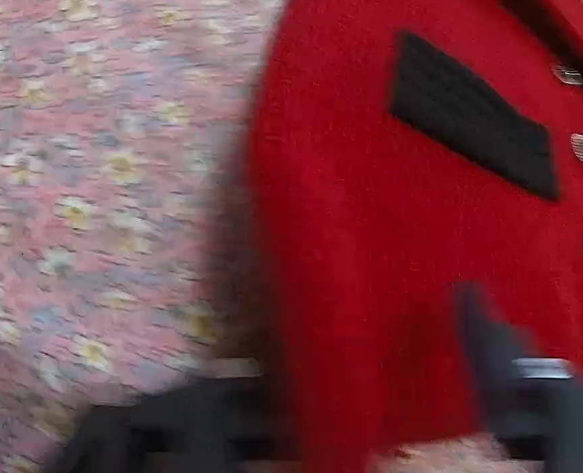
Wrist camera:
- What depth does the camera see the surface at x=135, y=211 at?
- About 4.3 inches
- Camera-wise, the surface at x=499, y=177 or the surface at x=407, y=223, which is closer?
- The surface at x=407, y=223
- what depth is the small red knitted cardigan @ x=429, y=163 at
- About 6.1 inches
